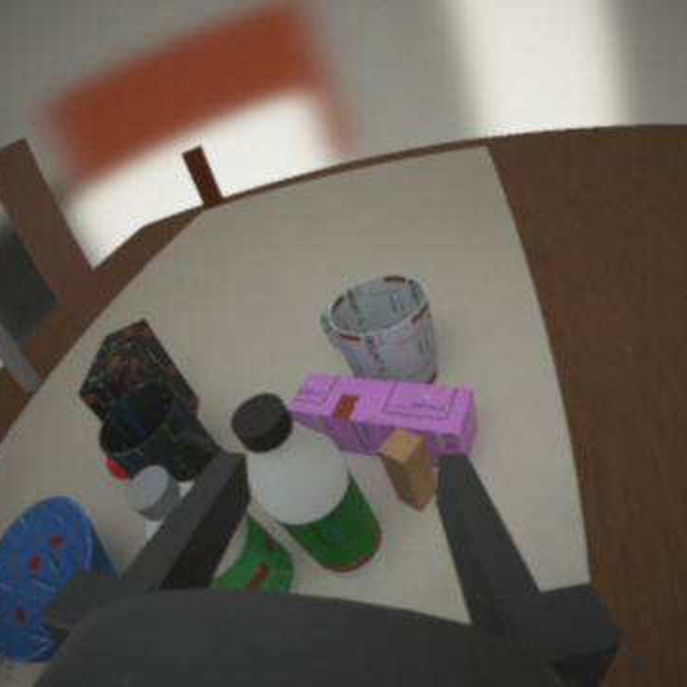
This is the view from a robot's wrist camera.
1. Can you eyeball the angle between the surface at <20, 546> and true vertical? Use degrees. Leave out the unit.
21
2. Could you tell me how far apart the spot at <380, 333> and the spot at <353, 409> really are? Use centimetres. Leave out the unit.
6.6
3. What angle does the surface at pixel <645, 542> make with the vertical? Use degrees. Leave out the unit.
90
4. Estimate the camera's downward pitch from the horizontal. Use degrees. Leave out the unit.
36
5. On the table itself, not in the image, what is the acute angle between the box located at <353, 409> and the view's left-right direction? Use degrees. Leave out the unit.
25
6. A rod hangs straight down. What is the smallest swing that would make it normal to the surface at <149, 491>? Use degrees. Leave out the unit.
1
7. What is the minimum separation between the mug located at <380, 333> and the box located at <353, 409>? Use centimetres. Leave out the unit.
1.0
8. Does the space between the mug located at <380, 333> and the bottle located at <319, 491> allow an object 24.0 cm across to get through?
Nope
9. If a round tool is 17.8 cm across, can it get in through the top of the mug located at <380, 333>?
Nope
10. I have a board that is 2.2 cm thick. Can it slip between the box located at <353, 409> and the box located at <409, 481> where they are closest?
Nope
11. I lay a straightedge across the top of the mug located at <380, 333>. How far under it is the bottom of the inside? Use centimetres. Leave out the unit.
8.7
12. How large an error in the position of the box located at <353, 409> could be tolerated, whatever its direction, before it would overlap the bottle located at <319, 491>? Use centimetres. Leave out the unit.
5.6
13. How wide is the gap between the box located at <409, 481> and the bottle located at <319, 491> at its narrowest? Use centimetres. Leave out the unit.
2.5
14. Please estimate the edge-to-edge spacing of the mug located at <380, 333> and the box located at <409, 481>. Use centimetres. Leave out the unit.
8.4
